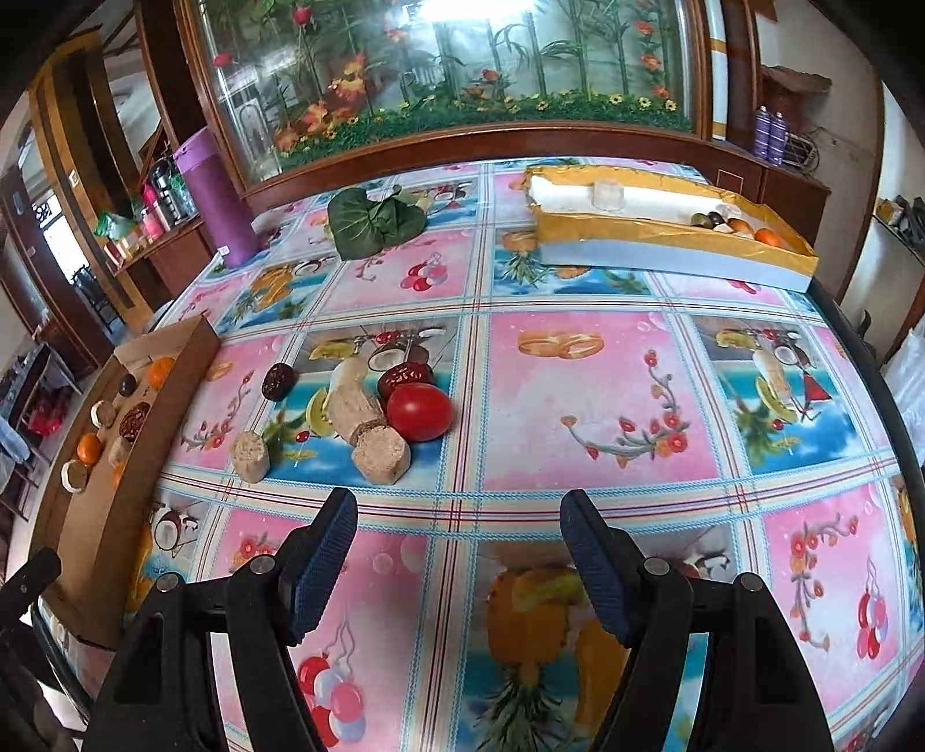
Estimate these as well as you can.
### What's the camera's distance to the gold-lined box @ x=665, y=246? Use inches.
8.8 in

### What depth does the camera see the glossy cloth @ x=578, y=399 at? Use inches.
7.3 in

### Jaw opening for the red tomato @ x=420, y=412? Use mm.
33 mm

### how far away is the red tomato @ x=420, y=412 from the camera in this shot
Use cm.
16.9 cm

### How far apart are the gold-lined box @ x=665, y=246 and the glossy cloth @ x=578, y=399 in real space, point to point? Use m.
0.158 m

